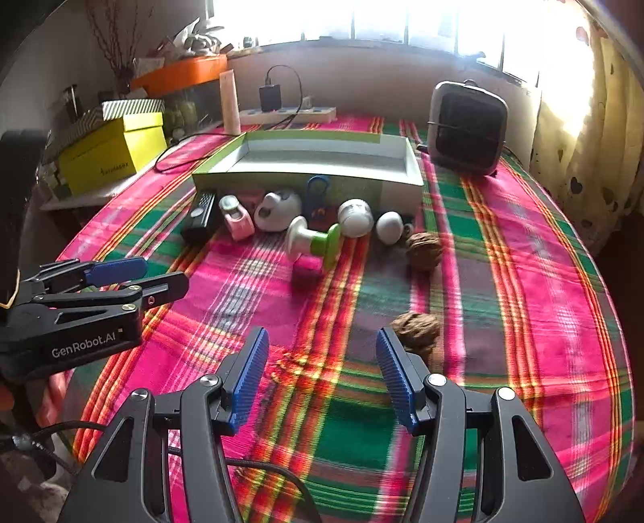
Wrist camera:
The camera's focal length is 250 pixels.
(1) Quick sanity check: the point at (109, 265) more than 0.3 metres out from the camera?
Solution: no
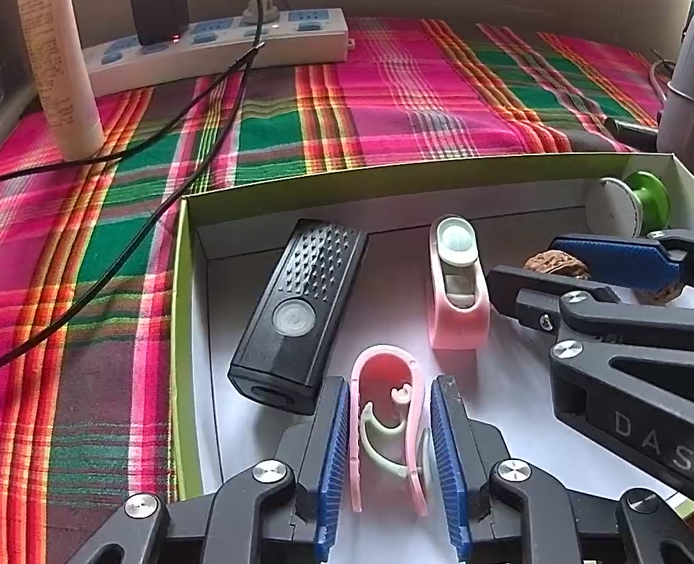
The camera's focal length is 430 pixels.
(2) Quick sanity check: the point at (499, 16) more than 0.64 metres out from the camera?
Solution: no
